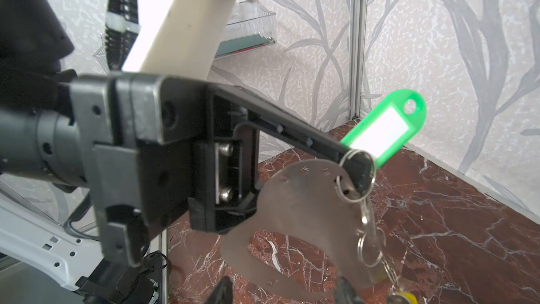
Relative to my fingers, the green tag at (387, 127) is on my right.
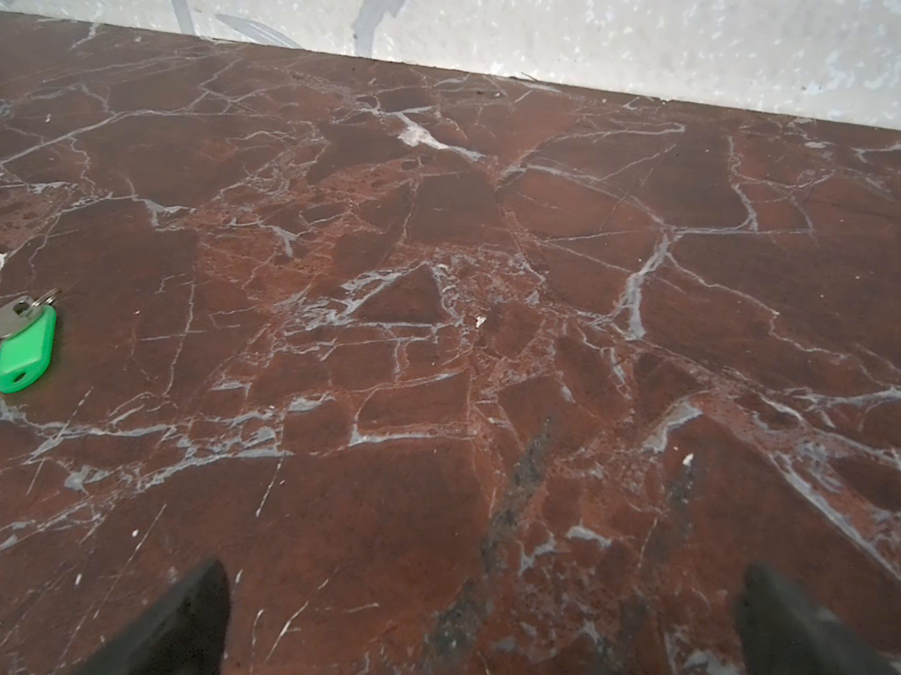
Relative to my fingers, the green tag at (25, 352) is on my left.
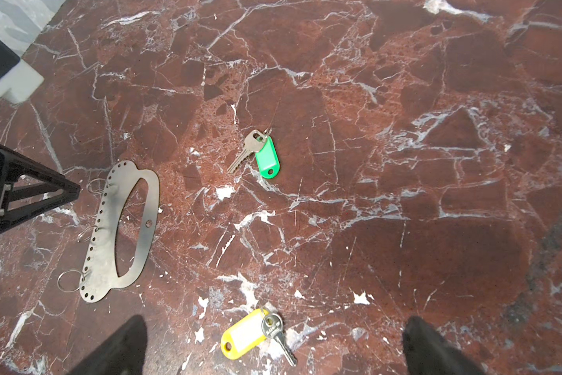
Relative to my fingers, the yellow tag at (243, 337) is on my left.
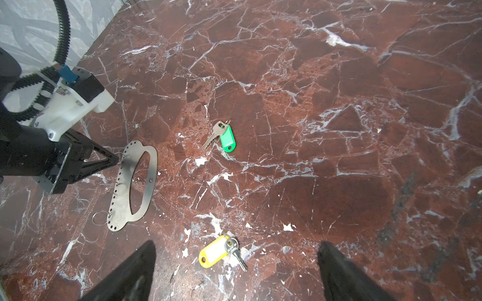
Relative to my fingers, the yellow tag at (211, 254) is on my left.
